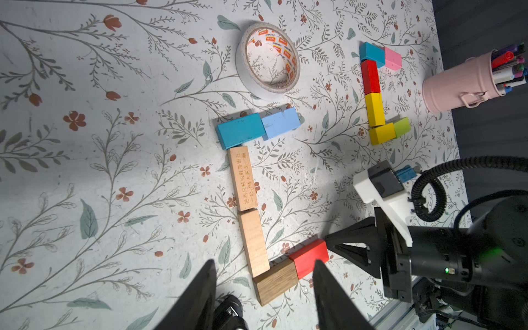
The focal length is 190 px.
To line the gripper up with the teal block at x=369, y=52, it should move 0.21 metres right and 0.11 metres up.
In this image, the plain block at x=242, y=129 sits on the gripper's left.
